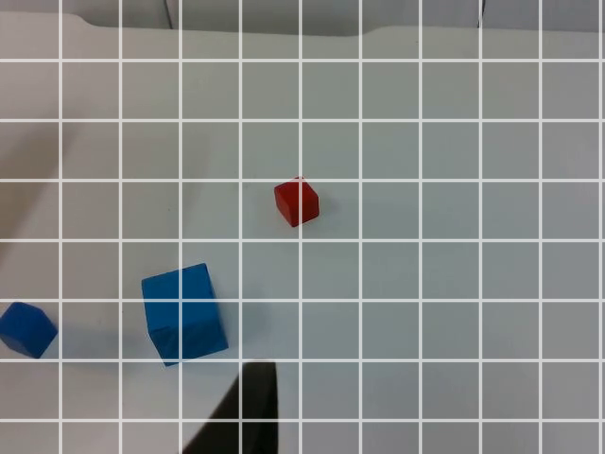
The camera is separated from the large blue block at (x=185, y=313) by 40 cm.
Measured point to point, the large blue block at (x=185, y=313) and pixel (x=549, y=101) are 45 cm apart.
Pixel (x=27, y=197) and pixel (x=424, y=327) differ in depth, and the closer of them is pixel (x=424, y=327).
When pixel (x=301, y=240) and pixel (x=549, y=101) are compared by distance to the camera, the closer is pixel (x=301, y=240).
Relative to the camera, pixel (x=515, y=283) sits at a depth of 46 cm.
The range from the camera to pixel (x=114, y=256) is 51 cm.
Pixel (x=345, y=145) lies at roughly 58 cm from the camera.
